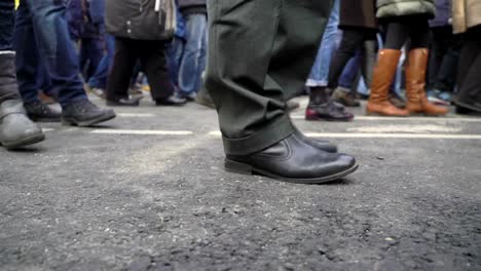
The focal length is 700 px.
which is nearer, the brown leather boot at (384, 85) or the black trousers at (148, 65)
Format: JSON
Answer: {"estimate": "brown leather boot"}
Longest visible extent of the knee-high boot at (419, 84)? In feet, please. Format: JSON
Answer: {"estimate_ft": 1.3}
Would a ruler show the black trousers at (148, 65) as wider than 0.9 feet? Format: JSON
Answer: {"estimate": true}
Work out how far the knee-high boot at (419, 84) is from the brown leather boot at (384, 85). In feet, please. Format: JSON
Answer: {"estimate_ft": 0.8}
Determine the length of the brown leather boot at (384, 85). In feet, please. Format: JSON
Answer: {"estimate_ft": 1.2}
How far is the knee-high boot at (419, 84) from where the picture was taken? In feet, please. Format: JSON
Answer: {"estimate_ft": 13.3}
